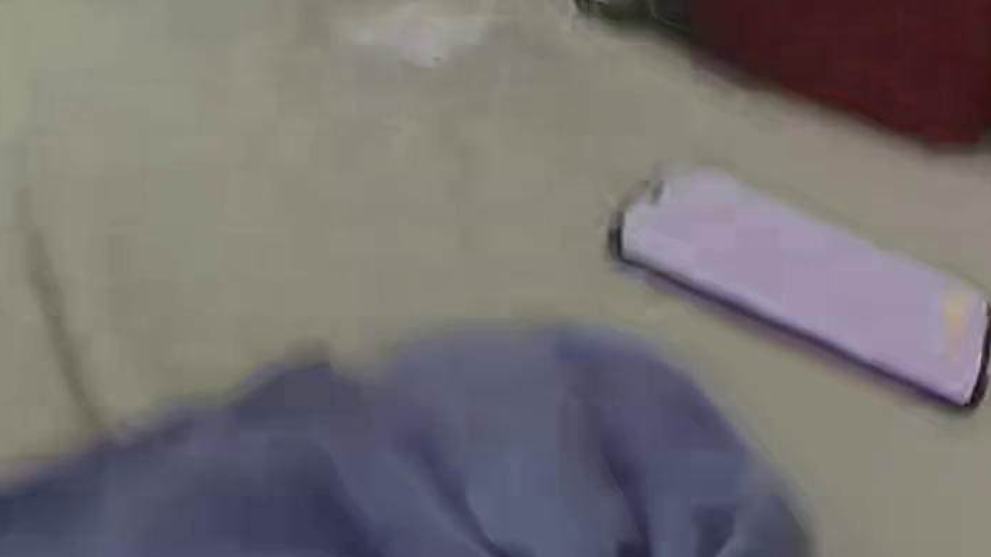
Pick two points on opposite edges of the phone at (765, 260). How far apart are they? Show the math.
Physical size ≈ 15.7 cm
Edge pixels: (629, 199), (990, 361)
Size in the image = √((990 − 629)² + (361 − 199)²) = 396 px
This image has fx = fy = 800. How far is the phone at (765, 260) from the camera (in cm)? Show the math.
Depth = focal length × physical size ÷ size in the image = 800 × 15.7 ÷ 396 = 31.7 cm
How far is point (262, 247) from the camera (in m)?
0.272
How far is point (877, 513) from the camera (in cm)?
22.5
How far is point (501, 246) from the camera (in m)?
0.298
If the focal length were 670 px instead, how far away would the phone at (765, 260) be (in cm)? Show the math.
Depth = focal length × physical size ÷ size in the image = 670 × 15.7 ÷ 396 = 26.6 cm
